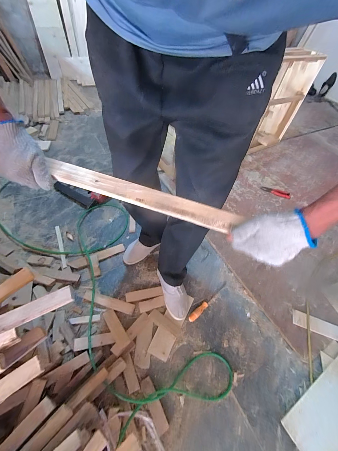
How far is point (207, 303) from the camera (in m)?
0.846
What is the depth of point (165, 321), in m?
0.769
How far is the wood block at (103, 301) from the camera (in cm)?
80.2
